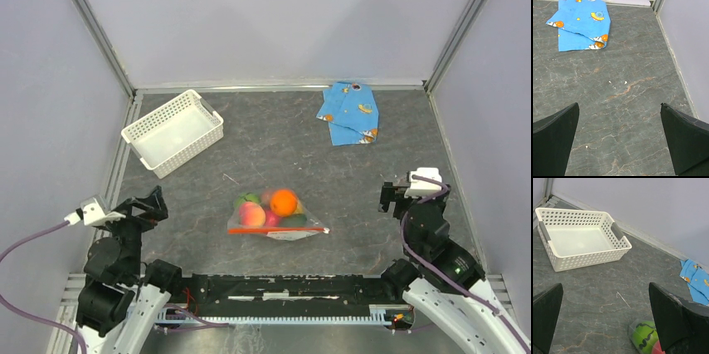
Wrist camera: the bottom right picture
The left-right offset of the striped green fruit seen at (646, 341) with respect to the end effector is 4 inches right.
